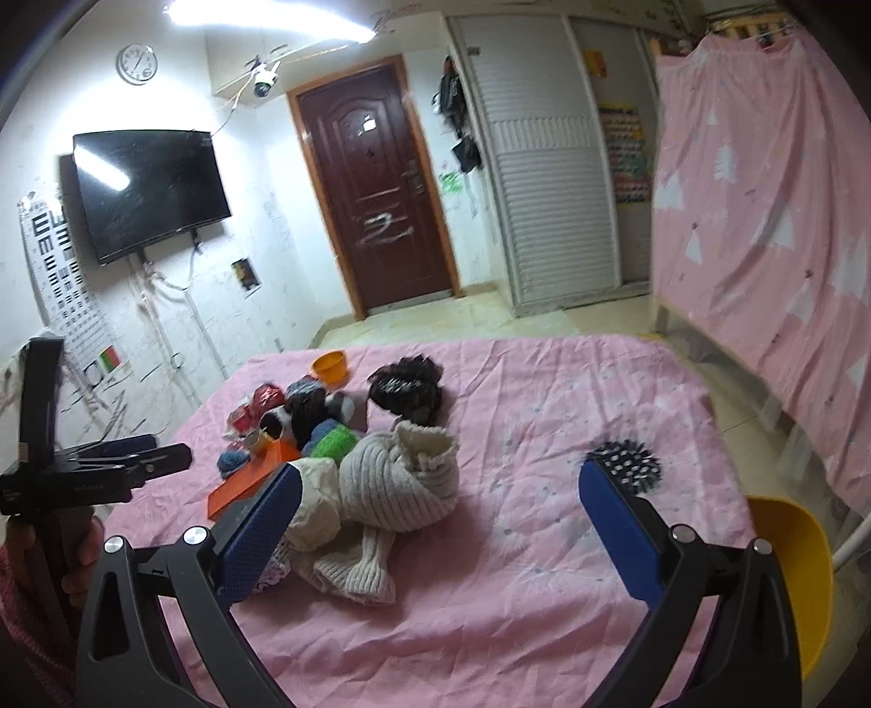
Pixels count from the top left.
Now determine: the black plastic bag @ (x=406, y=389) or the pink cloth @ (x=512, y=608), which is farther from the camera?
That's the black plastic bag.
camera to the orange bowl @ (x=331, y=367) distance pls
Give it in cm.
The camera is 34.7cm from the orange bowl @ (x=331, y=367).
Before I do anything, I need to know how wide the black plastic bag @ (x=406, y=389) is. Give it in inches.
About 2.3in.
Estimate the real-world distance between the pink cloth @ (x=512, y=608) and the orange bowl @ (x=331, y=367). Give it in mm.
Somewhere around 293mm.
